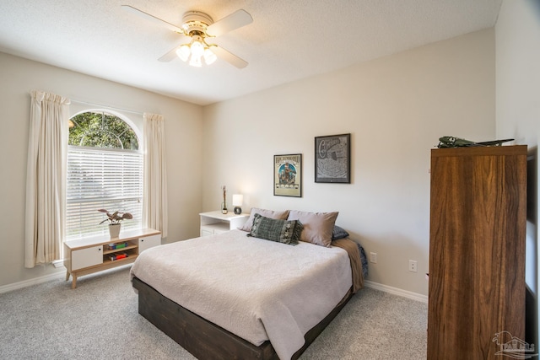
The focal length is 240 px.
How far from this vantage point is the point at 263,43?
2559 mm

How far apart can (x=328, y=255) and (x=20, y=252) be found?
3.64 metres

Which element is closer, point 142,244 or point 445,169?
point 445,169

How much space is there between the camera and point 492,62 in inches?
89.4

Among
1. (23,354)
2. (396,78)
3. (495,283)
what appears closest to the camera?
(495,283)

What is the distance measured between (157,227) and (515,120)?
4473mm

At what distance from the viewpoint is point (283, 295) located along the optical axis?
1671mm

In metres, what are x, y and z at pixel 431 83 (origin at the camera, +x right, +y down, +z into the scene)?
(1.70, -1.02, 2.57)

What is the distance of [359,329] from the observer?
2.16m

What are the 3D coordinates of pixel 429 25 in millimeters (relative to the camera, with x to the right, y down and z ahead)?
(1471, -1420, 2248)

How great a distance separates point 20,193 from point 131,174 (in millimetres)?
1299

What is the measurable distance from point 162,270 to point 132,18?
7.30 feet

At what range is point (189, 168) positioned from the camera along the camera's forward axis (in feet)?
15.5

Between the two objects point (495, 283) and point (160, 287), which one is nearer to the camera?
point (495, 283)

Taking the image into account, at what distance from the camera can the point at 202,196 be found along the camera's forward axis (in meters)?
4.98

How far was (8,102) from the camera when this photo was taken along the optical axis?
2844 mm

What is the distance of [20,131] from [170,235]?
248cm

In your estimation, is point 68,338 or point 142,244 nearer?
point 68,338

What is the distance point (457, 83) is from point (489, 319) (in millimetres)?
2180

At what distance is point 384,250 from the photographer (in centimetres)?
287

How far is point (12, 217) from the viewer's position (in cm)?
289

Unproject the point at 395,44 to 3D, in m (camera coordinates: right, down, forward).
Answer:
(1.32, -1.43, 2.57)

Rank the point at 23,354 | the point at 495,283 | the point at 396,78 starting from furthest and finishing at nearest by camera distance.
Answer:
the point at 396,78 > the point at 23,354 > the point at 495,283
